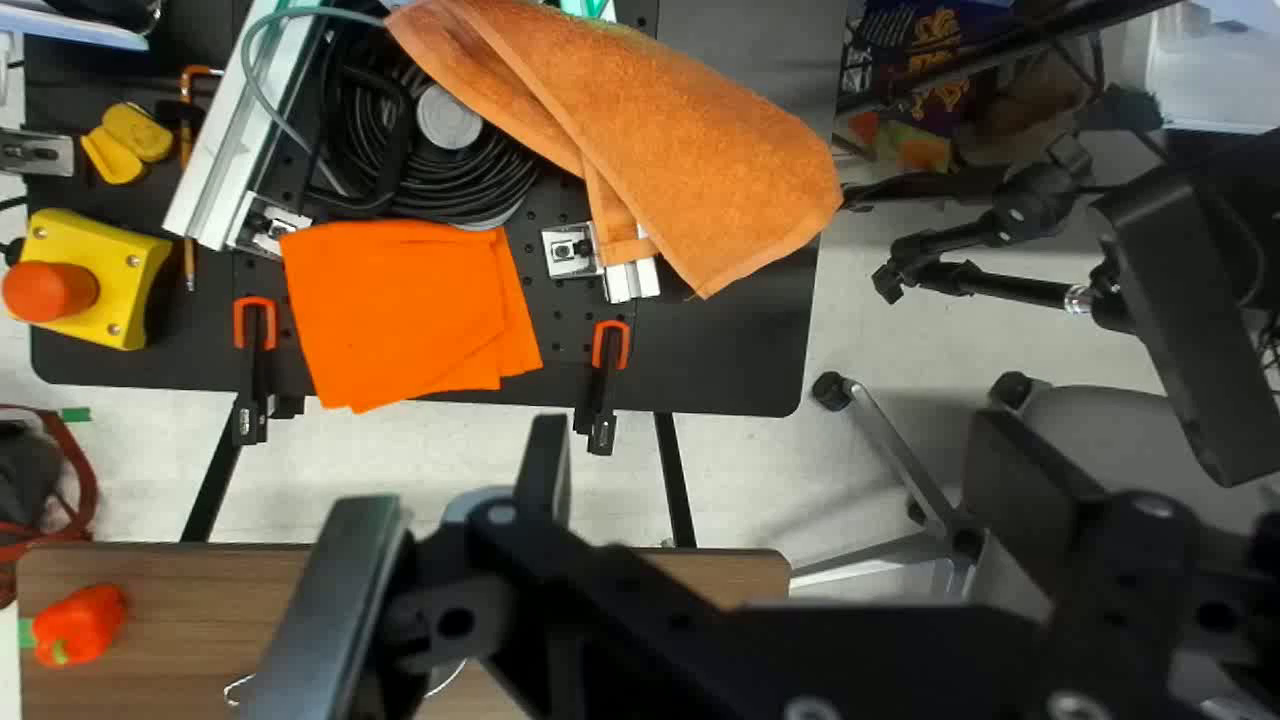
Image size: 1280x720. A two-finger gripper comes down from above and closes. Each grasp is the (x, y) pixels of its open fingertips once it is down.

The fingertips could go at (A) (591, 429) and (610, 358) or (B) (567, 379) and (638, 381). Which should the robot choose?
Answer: B

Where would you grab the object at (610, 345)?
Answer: [[575, 381], [628, 386]]

